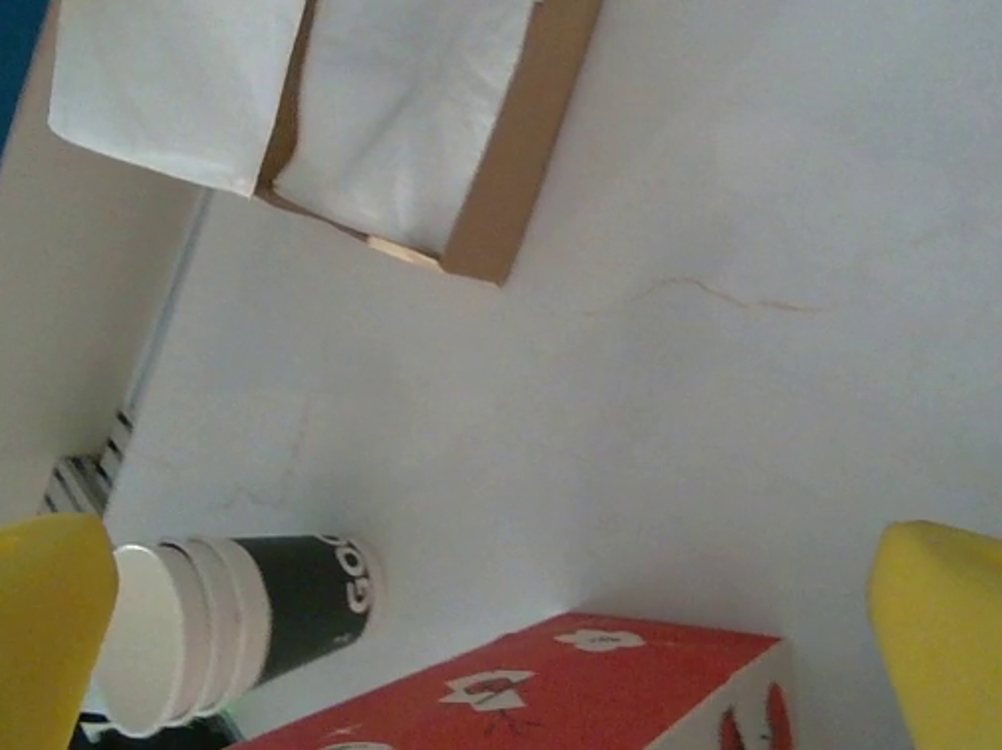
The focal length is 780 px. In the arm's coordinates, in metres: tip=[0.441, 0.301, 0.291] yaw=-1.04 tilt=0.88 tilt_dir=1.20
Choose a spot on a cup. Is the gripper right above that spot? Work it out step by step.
Cup: at (278, 612)
Where the gripper would land: (903, 462)
Error right in the image ≈ -0.279 m
Error up in the image ≈ -0.083 m
Image right, in the arm's axes = (cos(yaw), sin(yaw)) = (cos(-1.04), sin(-1.04)) = (0.506, -0.862)
Image up, in the arm's axes = (-sin(yaw), cos(yaw)) = (0.862, 0.506)
Move = error right × image right + error up × image up = -0.279 × (0.506, -0.862) + (-0.083) × (0.862, 0.506) = (-0.213, 0.199) m
Goal = tip + move = (0.441, 0.301) + (-0.213, 0.199) = (0.228, 0.500) m
Length of the move = √((-0.213)² + 0.199²) = 0.291 m
Lined up (within 0.02 m)? 0.291 ≥ 0.02, so no
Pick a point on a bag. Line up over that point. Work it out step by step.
Bag: at (544, 691)
Where the gripper would land: (903, 462)
Error right in the image ≈ -0.093 m
Error up in the image ≈ -0.074 m
Image right, in the arm's axes = (cos(yaw), sin(yaw)) = (cos(-1.04), sin(-1.04)) = (0.506, -0.862)
Image up, in the arm's axes = (-sin(yaw), cos(yaw)) = (0.862, 0.506)
Move = error right × image right + error up × image up = -0.093 × (0.506, -0.862) + (-0.074) × (0.862, 0.506) = (-0.111, 0.043) m
Goal = tip + move = (0.441, 0.301) + (-0.111, 0.043) = (0.330, 0.344) m
Length of the move = √((-0.111)² + 0.043²) = 0.119 m
Lined up already (within 0.02 m)? 0.119 ≥ 0.02, so no
